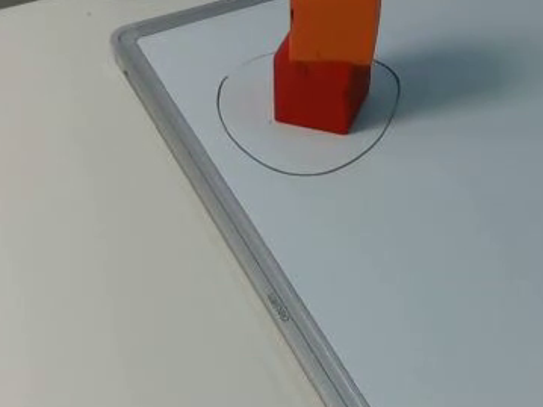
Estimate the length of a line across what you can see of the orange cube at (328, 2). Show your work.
Physical size ≈ 5.1 cm
Endpoints: (291, 0), (380, 5)
Size in the image = √((380 − 291)² + (5 − 0)²) = 89 px
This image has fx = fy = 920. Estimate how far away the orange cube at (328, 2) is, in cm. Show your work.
Depth = focal length × physical size / size in the image = 920 × 5.1 / 89 = 52.7 cm
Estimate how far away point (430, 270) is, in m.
0.52
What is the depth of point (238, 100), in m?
0.63
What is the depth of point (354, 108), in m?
0.60
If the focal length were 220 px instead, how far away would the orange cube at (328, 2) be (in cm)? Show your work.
Depth = focal length × physical size / size in the image = 220 × 5.1 / 89 = 12.6 cm
